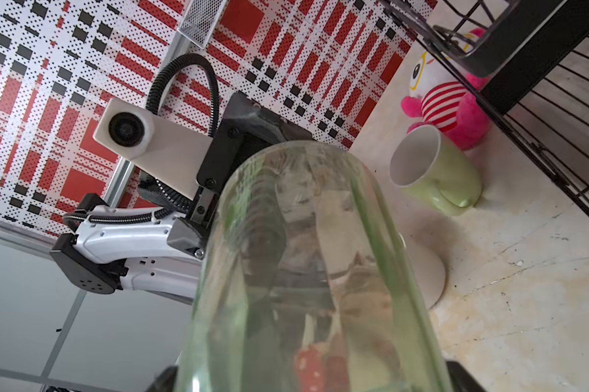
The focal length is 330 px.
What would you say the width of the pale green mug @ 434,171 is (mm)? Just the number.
75
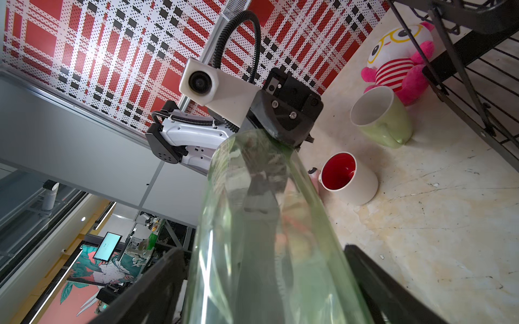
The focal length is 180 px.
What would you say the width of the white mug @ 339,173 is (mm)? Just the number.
72
